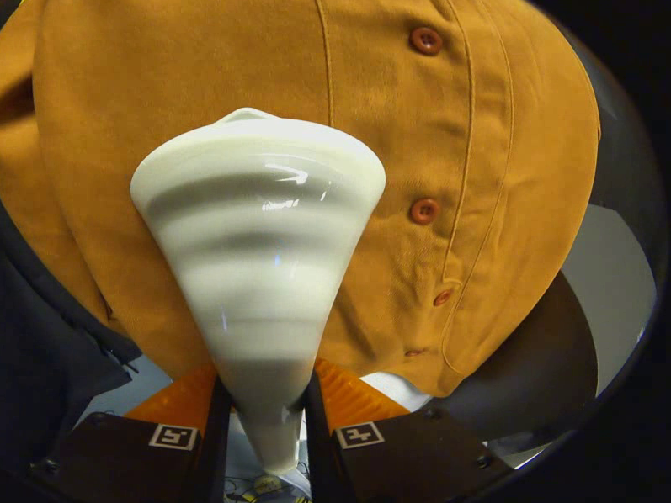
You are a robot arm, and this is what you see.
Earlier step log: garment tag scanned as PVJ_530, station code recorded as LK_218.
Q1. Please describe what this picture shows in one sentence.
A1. A gripper with orange fingers holds a glossy cream-white, flared object in front of a mustard-brown garment with reddish-brown buttons.

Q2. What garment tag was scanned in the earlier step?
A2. The garment tag was scanned as PVJ_530.

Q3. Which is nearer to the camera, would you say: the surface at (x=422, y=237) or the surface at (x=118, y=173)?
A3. surface at (x=118, y=173)

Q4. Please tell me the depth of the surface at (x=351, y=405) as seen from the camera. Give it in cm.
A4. 9.4

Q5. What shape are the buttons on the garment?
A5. The buttons are round.

